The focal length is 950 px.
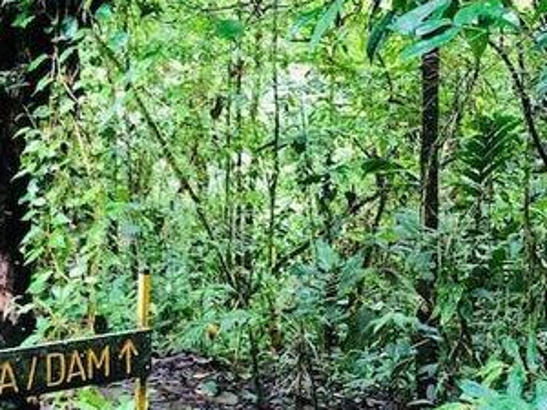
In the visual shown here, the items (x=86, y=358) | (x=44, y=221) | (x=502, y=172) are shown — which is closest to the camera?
(x=86, y=358)

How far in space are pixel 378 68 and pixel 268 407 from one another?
208cm

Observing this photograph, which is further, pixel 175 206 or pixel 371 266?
pixel 175 206

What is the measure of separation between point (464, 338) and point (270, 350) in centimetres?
195

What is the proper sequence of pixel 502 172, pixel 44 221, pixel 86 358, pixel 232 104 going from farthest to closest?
pixel 232 104
pixel 502 172
pixel 44 221
pixel 86 358

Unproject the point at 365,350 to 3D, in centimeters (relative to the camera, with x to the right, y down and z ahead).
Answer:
(54, 85, 546)

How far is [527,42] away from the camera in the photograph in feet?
10.7

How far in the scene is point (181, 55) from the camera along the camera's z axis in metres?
5.01

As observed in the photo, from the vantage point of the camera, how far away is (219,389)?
592 cm

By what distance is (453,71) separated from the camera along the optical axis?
465 cm

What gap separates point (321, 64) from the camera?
5.17 metres

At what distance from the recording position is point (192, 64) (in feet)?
17.4

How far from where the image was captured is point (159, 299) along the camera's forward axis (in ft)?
21.7

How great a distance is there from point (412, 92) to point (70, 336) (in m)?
2.29

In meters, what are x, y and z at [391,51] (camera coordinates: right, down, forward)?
(0.63, -0.81, 5.03)

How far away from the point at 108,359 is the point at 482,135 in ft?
6.54

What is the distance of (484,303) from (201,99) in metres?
2.14

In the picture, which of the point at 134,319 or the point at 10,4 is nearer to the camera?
the point at 10,4

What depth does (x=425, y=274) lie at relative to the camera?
4494 mm

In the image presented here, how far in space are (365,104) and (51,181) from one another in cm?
195

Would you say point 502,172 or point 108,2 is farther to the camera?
point 502,172

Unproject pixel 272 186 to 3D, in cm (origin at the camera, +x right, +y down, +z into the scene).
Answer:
(0, -10, 552)

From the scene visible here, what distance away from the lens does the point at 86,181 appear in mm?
3926
